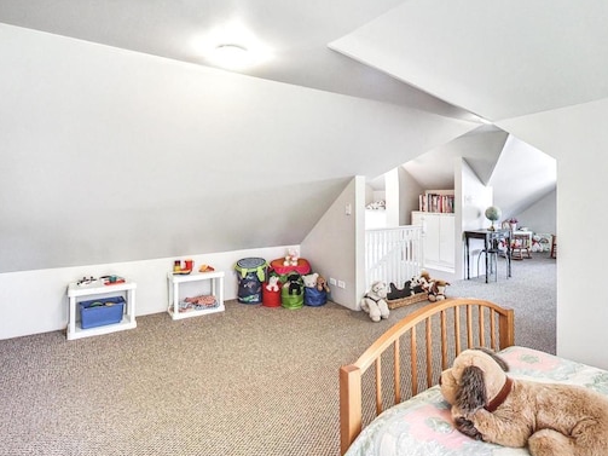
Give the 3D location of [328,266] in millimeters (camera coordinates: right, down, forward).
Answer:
(326, 506, 4866)

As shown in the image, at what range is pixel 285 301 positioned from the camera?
4660 mm

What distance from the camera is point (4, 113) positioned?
2.34 meters

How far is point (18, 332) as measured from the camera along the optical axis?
3819 mm

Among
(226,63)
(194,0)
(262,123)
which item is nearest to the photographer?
(194,0)

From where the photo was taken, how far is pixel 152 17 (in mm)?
1857

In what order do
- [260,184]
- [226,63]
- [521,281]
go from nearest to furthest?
1. [226,63]
2. [260,184]
3. [521,281]

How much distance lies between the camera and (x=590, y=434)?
1.14 meters

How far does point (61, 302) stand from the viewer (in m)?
4.00

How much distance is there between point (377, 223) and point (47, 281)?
6090 millimetres

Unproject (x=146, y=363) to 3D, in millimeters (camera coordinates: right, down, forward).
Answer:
(-1310, 1137, 3197)

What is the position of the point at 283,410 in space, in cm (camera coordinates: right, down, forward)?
(-13, 117, 241)

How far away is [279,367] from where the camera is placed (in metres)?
3.05

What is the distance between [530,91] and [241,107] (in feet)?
6.47

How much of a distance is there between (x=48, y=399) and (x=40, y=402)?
1.8 inches

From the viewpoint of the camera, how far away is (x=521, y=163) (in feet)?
18.9

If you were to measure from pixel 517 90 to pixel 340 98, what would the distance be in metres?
1.37

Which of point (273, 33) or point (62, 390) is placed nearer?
point (273, 33)

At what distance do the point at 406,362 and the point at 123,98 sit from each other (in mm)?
2860

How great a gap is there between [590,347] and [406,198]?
4841 millimetres

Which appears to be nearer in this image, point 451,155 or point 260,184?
point 260,184

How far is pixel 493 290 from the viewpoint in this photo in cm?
522

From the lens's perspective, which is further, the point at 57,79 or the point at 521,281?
the point at 521,281
